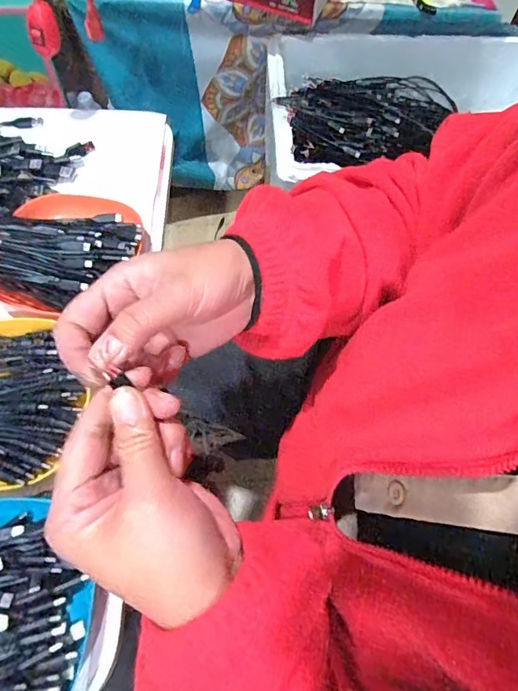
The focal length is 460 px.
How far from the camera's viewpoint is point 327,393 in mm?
370

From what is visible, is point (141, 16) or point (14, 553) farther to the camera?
point (141, 16)

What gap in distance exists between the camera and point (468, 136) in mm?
315

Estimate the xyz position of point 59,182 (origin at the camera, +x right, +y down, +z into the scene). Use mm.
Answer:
(-226, -186, 506)

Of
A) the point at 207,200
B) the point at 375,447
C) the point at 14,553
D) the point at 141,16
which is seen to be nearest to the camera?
the point at 375,447

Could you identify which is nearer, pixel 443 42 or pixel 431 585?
pixel 431 585

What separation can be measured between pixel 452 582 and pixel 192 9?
76.7 centimetres

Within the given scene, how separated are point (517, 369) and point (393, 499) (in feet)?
0.341

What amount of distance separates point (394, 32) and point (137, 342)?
0.769 metres

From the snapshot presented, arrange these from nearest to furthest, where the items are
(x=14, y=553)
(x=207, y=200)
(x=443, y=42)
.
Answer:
(x=14, y=553) → (x=443, y=42) → (x=207, y=200)

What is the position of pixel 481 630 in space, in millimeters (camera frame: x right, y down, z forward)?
(90, 112, 206)

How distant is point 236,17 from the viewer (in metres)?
0.659

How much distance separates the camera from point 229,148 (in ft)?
3.151

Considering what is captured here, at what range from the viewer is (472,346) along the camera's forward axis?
0.753ft

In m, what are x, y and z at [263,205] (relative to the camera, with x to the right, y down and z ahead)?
(0.003, -0.097, 0.305)

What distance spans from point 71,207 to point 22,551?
30.9 centimetres

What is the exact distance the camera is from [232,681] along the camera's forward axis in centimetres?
22.2

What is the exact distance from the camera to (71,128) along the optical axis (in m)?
0.538

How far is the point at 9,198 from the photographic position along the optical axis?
484 mm

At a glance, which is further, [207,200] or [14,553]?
[207,200]

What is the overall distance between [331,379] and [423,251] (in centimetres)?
12.5

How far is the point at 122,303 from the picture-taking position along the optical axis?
0.887 ft

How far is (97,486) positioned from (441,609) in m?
0.166
